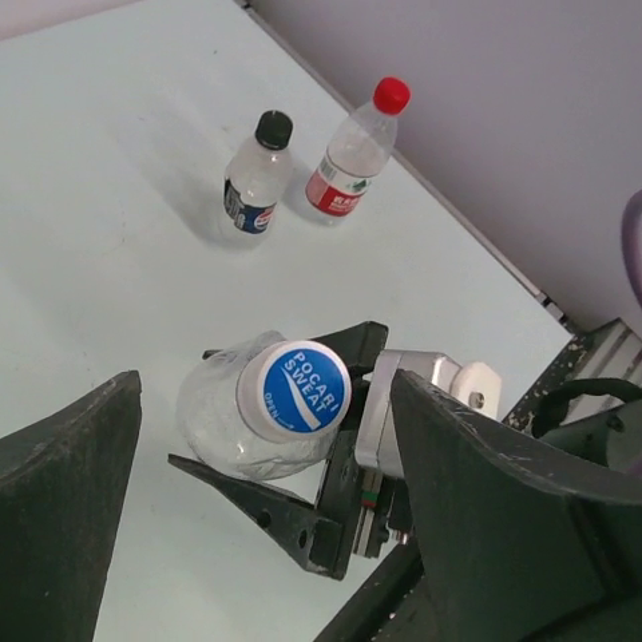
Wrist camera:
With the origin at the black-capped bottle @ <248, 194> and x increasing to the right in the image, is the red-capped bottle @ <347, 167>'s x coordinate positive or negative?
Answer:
positive
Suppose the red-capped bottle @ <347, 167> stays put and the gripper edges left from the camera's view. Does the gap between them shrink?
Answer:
no
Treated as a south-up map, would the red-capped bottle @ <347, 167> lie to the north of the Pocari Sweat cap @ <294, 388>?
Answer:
no
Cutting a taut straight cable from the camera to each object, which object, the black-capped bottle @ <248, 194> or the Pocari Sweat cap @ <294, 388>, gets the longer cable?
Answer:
the black-capped bottle
